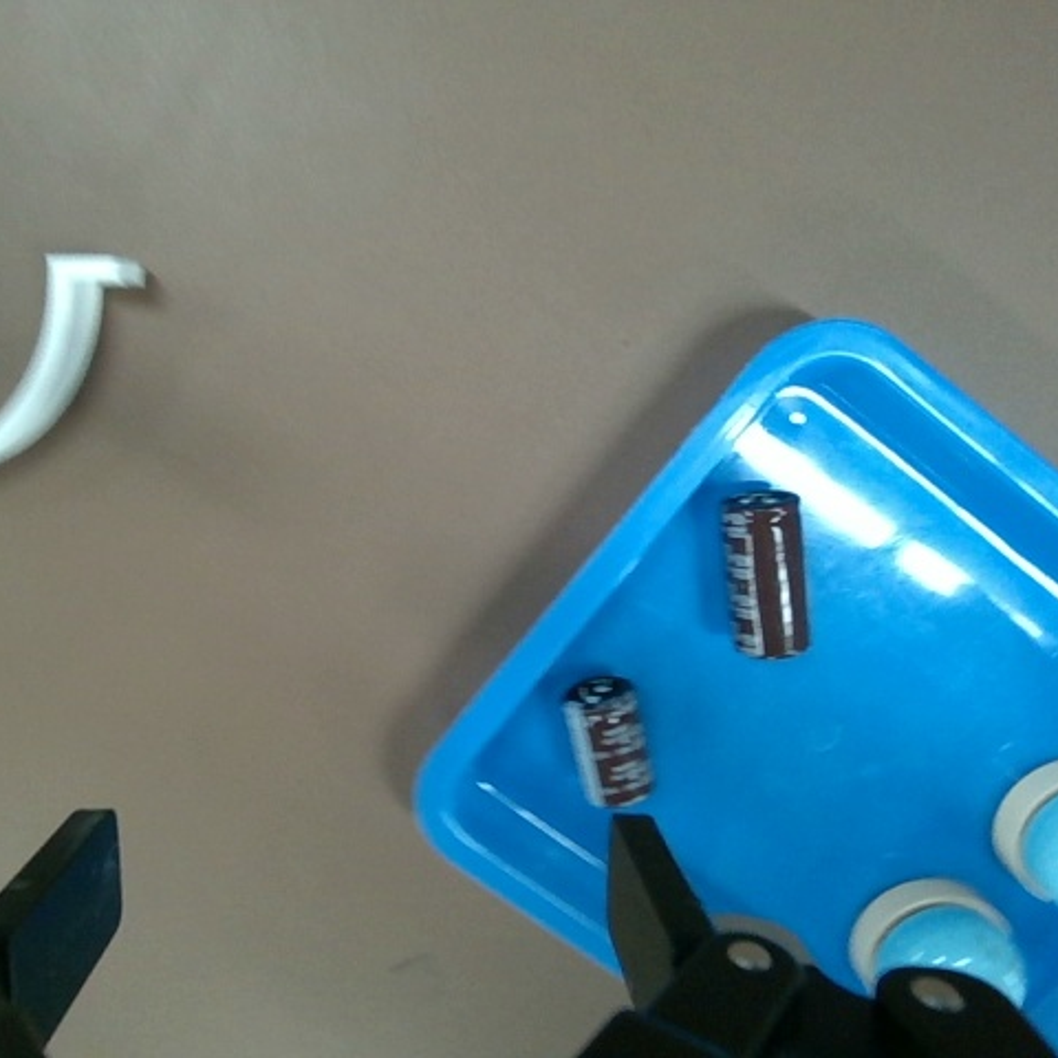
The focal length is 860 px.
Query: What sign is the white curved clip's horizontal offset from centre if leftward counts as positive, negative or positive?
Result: positive
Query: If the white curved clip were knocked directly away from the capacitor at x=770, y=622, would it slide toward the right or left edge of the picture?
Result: left
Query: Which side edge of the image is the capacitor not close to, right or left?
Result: left
